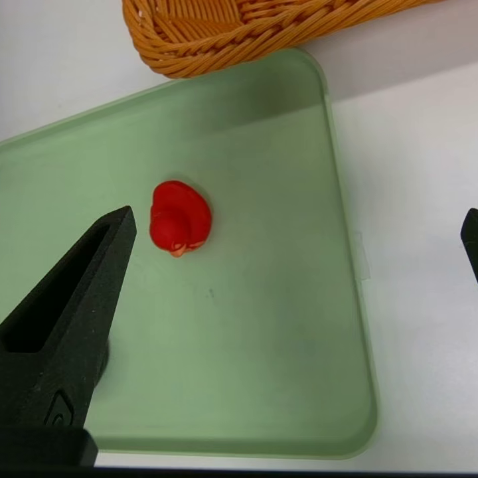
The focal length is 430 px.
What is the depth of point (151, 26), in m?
0.23
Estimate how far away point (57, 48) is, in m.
0.37
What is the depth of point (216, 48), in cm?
21.5
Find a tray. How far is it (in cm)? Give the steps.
Position in the image: (230, 372)
Edges: (126, 97), (180, 452)
Apparent span = √((180 − 126)² + (452 − 97)²) = 359 px
Real span ≈ 27.8 cm
Depth = focal length × real span / apparent span = 430 × 27.8 / 359 = 33.3 cm
